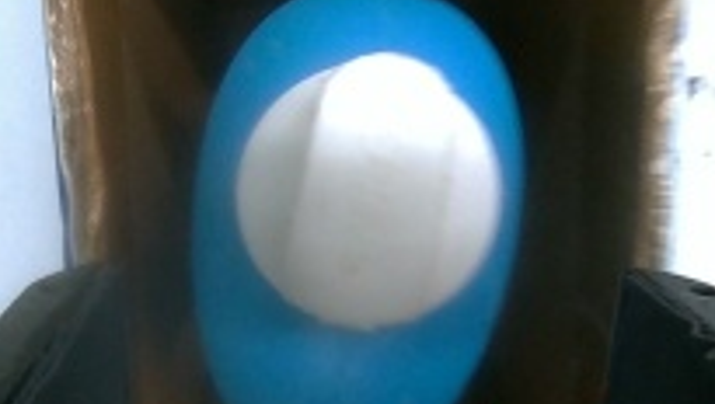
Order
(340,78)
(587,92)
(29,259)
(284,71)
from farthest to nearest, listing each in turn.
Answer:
(29,259), (587,92), (284,71), (340,78)

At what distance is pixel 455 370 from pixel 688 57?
206 mm

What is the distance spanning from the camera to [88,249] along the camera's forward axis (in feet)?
0.393

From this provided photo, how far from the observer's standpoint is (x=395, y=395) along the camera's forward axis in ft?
0.417

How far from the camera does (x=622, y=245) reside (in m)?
0.133

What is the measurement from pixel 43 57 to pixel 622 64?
0.741ft

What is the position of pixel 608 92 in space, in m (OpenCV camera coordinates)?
(0.044, -0.019, 0.139)

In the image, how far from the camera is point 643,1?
0.128 meters

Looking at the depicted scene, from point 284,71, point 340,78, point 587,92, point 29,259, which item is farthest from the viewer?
point 29,259

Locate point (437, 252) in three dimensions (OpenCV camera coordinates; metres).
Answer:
(0.009, 0.006, 0.093)

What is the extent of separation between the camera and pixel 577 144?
153 millimetres

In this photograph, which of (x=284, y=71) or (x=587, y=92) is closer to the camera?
(x=284, y=71)

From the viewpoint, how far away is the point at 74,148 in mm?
124

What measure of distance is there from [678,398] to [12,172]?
266 millimetres

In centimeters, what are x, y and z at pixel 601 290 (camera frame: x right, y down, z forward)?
(4.1, 1.5, 13.2)

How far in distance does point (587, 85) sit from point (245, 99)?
6.7 cm

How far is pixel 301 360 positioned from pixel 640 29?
76 millimetres

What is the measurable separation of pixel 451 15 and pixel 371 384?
0.204 feet

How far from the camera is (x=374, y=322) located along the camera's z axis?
0.316 feet

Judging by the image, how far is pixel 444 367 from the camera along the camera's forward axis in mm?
128

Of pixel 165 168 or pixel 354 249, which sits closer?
pixel 354 249

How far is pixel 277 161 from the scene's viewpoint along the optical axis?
9.1 cm

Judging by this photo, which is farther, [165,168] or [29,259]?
[29,259]
